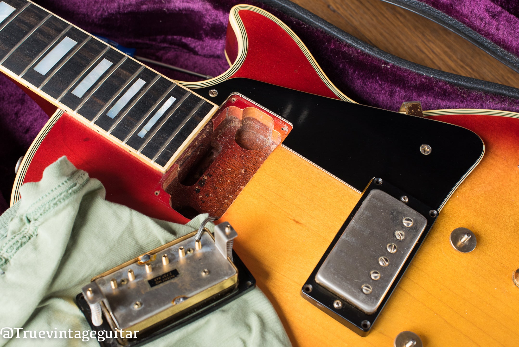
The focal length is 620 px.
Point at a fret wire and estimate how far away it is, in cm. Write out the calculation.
Position in the image: (177, 130)
Edges: (151, 161), (203, 99)
Span in pixels = √((203 - 151)² + (161 - 99)²) = 81 px
Actual span ≈ 5.4 cm
Depth = focal length × actual span / span in pixels = 620 × 5.4 / 81 = 41.3 cm
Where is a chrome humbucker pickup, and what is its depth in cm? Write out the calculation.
Position in the image: (369, 256)
Edges: (330, 315), (407, 195)
Span in pixels = √((407 - 330)² + (315 - 195)²) = 143 px
Actual span ≈ 8.8 cm
Depth = focal length × actual span / span in pixels = 620 × 8.8 / 143 = 38.2 cm
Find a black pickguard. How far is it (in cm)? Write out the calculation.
Position in the image: (367, 140)
Edges: (195, 90), (467, 171)
Span in pixels = √((467 - 195)² + (171 - 90)²) = 284 px
Actual span ≈ 19.7 cm
Depth = focal length × actual span / span in pixels = 620 × 19.7 / 284 = 43.0 cm
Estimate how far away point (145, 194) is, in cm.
41.1
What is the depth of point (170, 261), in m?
0.37
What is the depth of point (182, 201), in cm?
44.3
